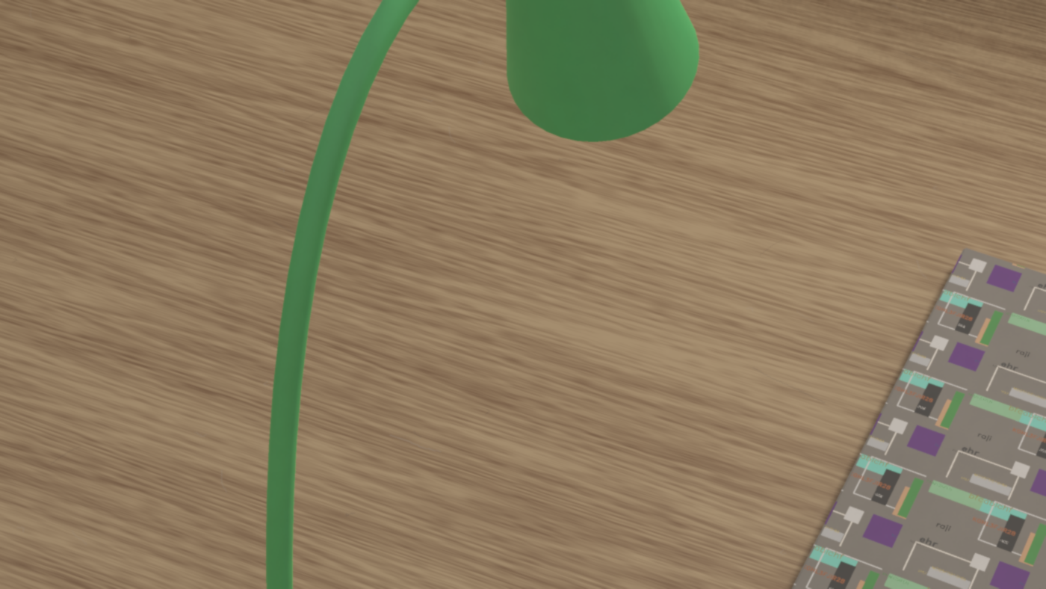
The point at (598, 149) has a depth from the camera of 1228 mm.
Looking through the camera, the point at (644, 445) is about 1080 mm away.
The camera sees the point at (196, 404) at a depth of 1096 mm.
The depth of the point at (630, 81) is 797 mm.
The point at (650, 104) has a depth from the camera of 809 mm.
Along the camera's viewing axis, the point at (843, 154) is 1227 mm out.
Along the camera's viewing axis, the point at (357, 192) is 1202 mm out.
